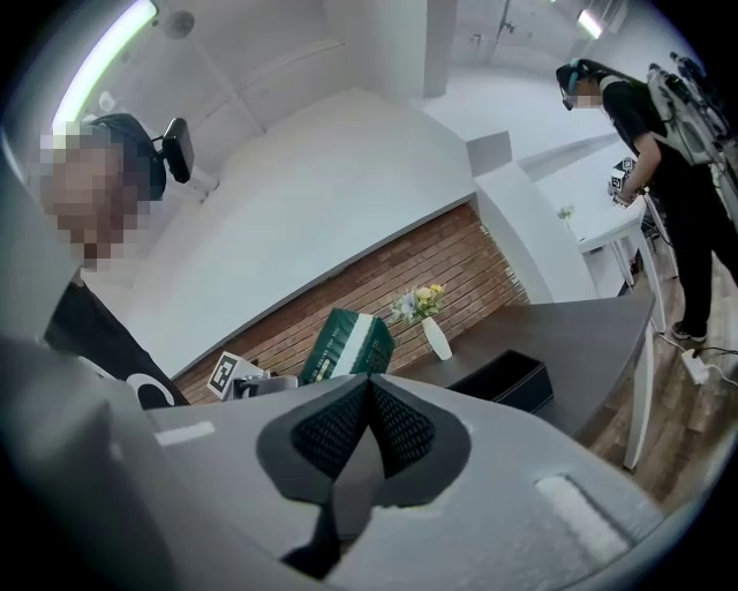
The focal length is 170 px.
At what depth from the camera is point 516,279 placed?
2.918ft

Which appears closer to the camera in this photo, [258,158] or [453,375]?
[453,375]

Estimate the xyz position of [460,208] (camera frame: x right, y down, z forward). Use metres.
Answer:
(0.584, -0.534, 0.983)

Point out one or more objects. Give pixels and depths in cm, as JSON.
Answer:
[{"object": "packet", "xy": [345, 343], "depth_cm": 17.4}]

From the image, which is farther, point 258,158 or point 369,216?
point 258,158

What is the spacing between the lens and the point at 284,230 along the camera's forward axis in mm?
968

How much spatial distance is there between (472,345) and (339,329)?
725 mm

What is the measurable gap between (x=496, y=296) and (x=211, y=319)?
1887 millimetres

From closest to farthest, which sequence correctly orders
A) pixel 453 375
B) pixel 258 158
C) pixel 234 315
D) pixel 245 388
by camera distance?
pixel 245 388 → pixel 453 375 → pixel 234 315 → pixel 258 158

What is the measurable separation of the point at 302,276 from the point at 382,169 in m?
0.797

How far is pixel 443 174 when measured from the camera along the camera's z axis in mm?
879

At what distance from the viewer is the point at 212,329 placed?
3.212 ft

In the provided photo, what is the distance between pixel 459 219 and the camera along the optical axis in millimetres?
976

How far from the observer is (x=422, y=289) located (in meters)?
0.762

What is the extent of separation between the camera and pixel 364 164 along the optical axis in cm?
95.3

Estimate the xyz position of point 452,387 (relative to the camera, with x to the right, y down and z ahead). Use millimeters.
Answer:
(194, 223, 355)

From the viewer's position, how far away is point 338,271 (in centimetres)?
103.7

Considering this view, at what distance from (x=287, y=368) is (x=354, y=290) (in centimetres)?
67.0
